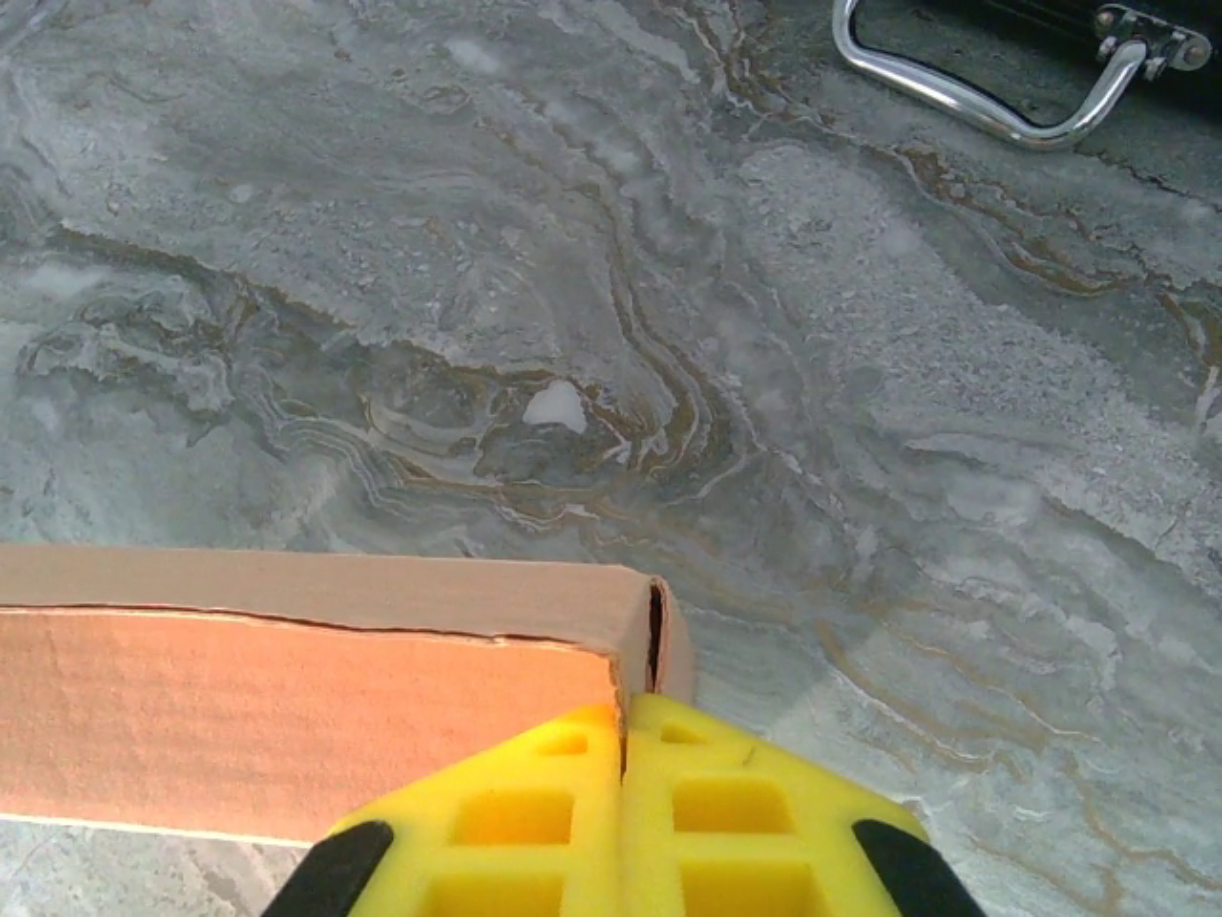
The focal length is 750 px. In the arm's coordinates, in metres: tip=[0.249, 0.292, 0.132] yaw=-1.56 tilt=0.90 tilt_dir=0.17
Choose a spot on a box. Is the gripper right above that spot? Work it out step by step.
Box: at (201, 692)
Spot straight below the gripper: (707, 778)
Error right in the picture ≈ -0.059 m
Error up in the picture ≈ 0.008 m
Picture right, in the arm's axes = (cos(yaw), sin(yaw)) = (cos(-1.56), sin(-1.56)) = (0.011, -1.000)
Picture up, in the arm's axes = (-sin(yaw), cos(yaw)) = (1.000, 0.011)
Move = error right × picture right + error up × picture up = -0.059 × (0.011, -1.000) + 0.008 × (1.000, 0.011) = (0.007, 0.059) m
Target = tip + move = (0.249, 0.292) + (0.007, 0.059) = (0.256, 0.351) m
Distance to move = √(0.007² + 0.059²) = 0.059 m
Lined up (within 0.02 m)? 0.059 ≥ 0.02, so no
